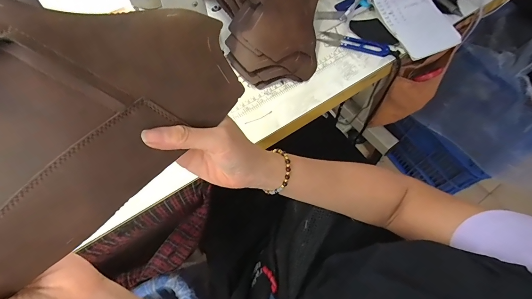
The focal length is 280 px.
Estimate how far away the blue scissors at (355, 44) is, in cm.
47.9
